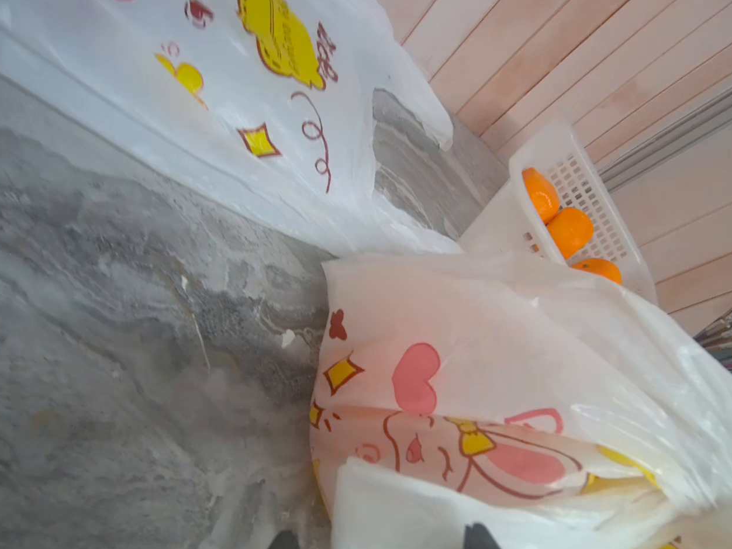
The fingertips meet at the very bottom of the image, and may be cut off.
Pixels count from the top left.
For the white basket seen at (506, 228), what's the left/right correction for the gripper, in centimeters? right by 9.6 centimetres
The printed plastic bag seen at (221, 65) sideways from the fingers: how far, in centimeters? left by 9.5 centimetres
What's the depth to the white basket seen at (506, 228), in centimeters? 31.0 centimetres
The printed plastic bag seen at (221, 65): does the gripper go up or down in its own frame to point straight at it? up
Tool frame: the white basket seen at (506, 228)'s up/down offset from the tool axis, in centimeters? up by 0.9 centimetres
